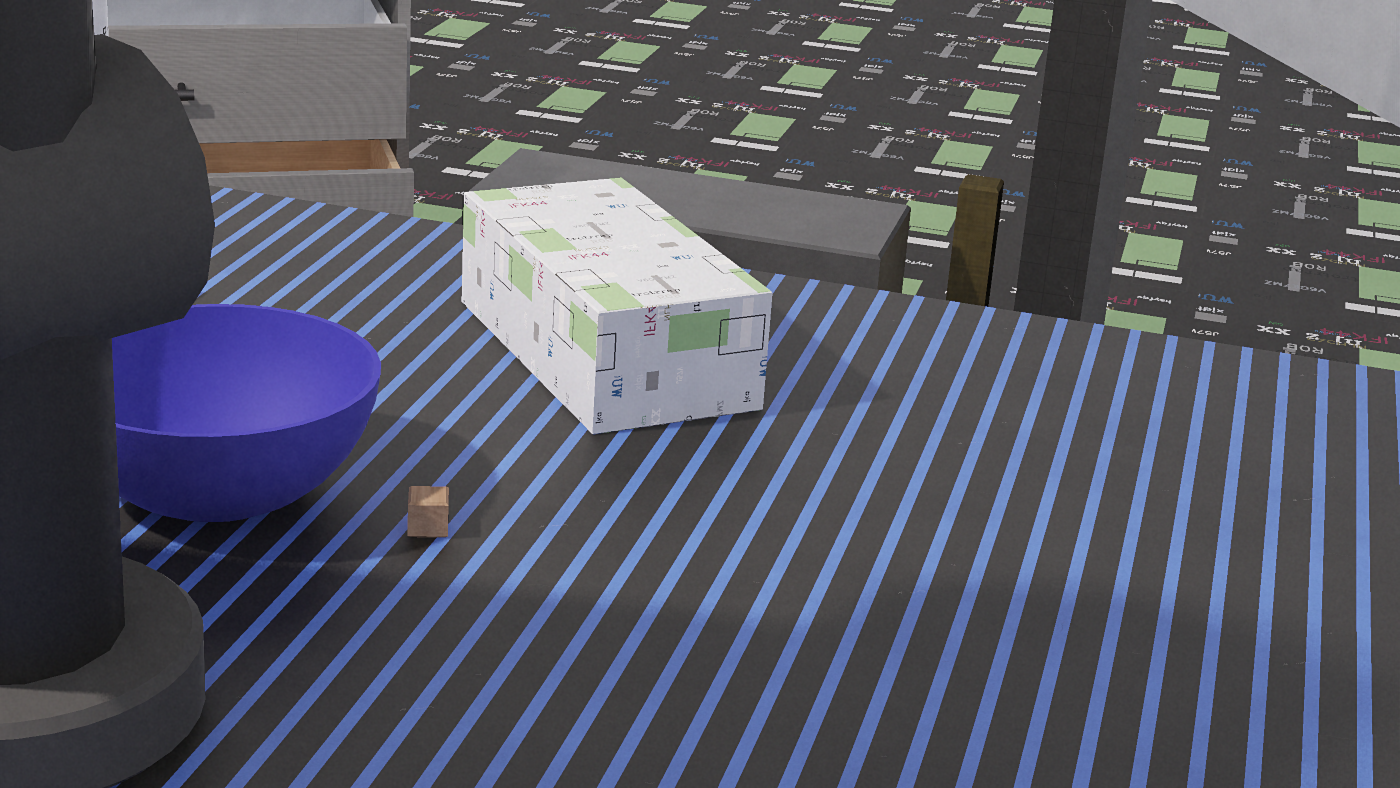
### Need depth of the box at column 615, row 304 from the camera. Roughly is fine.
The depth is 1050 mm.

### Figure out whether the block at column 428, row 511 or the spot at pixel column 776, row 405 is nearer the camera.
The block at column 428, row 511 is closer.

### So how far away from us is the bowl at column 237, row 392 in this picture? Roughly is fine.
Depth: 1030 mm.

### Say which is nearer to the lens: the spot at pixel column 708, row 231 or the spot at pixel column 78, row 312.
The spot at pixel column 78, row 312 is closest.

